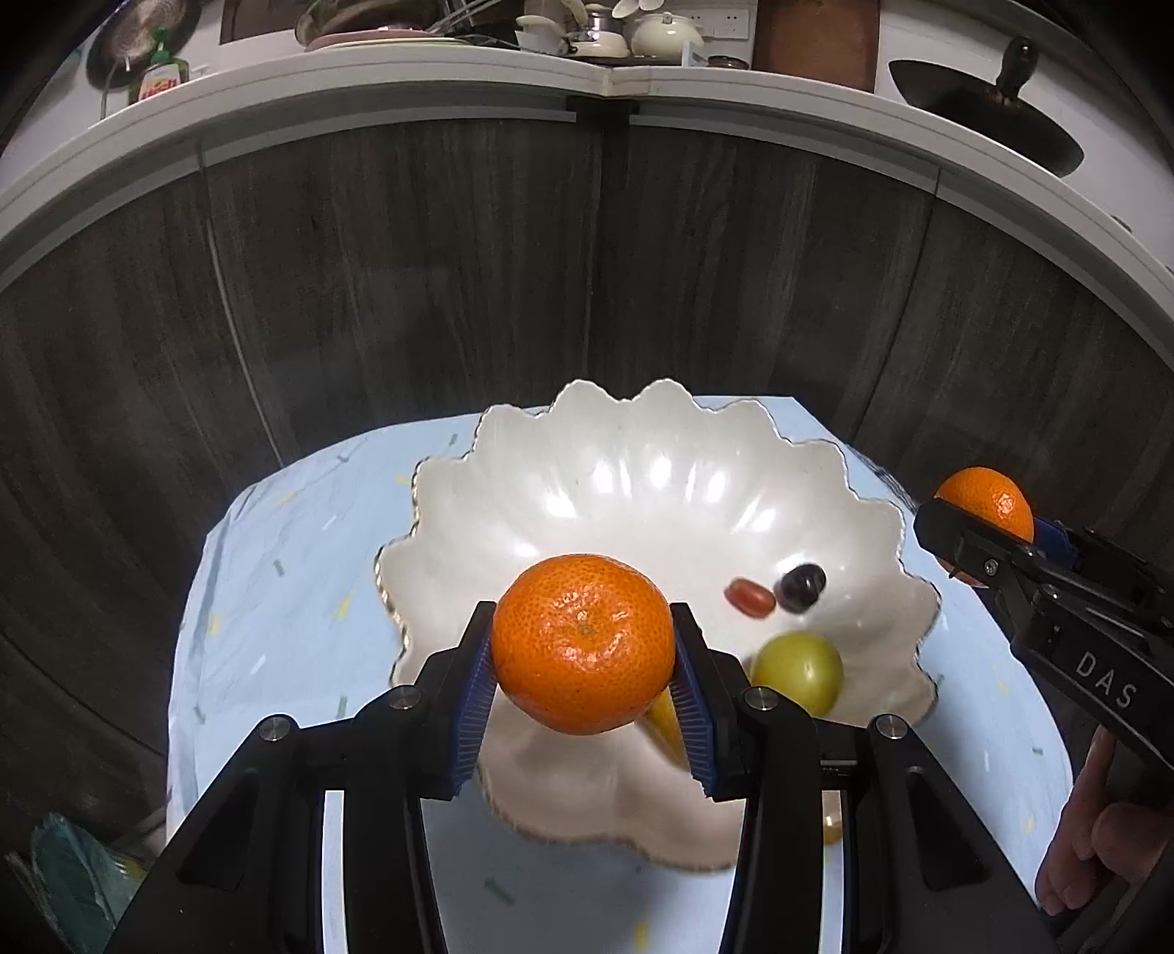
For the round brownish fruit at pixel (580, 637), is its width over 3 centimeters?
Yes.

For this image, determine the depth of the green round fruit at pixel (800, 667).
17.7 centimeters.

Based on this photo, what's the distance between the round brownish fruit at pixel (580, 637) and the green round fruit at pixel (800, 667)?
14.1 centimeters.

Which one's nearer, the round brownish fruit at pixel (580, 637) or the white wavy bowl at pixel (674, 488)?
The round brownish fruit.

